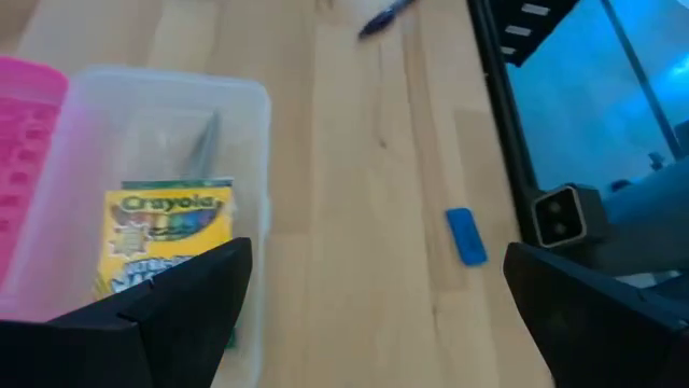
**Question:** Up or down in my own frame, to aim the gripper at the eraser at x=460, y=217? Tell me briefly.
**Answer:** Go down.

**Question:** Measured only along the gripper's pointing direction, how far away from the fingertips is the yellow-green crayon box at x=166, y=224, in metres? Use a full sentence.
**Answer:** Looking down the gripper's axis, the fingertips are behind the yellow-green crayon box at x=166, y=224 by 0.090 metres.

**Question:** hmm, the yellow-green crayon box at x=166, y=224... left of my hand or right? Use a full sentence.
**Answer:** Relative to the gripper, the yellow-green crayon box at x=166, y=224 is on the left.

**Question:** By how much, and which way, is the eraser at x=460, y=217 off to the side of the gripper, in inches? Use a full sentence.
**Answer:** The lateral shift required before the jaws line up with the eraser at x=460, y=217 is 3.4 inches to the right.

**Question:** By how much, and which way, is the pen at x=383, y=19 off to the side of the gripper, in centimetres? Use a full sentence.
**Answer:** The lateral move that lines the hand up with the pen at x=383, y=19 is 2.8 centimetres to the right.

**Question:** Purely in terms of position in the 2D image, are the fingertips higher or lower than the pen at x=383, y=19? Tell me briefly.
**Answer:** In the 2D image, the fingertips appear lower than the pen at x=383, y=19.

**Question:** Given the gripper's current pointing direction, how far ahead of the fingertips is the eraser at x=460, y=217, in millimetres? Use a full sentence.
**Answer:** The fingertips would come level with the eraser at x=460, y=217 after a forward move of 180 millimetres.

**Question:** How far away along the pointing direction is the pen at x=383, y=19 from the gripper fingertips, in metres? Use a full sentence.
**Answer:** The pen at x=383, y=19 lies ahead of the gripper tips, along the gripper axis, by 0.323 metres.

